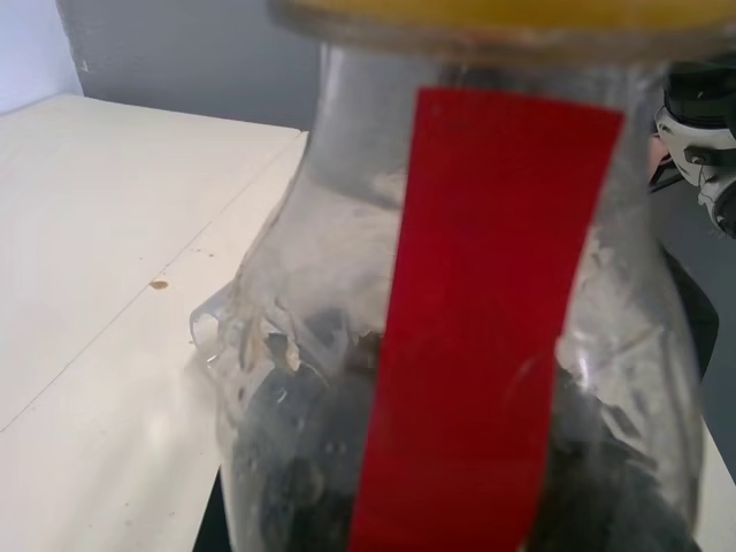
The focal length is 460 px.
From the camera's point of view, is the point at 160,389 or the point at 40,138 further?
the point at 40,138

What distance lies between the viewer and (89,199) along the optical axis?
446mm

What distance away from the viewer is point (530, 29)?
12.4 cm

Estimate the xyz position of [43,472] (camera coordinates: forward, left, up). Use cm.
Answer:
(21.7, 15.7, -9.4)

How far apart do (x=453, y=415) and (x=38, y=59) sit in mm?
846

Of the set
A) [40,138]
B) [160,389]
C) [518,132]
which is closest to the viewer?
[518,132]

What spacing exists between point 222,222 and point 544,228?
1.294 feet

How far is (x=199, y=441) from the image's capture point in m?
0.24

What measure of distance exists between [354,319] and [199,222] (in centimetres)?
32.2

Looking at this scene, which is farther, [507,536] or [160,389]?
[160,389]

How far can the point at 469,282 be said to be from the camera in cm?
6.8

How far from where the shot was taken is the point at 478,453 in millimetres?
69

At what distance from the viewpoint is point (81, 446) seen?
229 millimetres

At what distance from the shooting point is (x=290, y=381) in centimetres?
8.0

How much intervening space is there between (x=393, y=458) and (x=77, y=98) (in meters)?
0.83

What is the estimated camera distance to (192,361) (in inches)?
11.00

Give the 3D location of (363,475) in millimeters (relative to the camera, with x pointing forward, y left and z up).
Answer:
(70, 1, -31)

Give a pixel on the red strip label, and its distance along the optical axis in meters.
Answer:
(478, 312), 0.069 meters
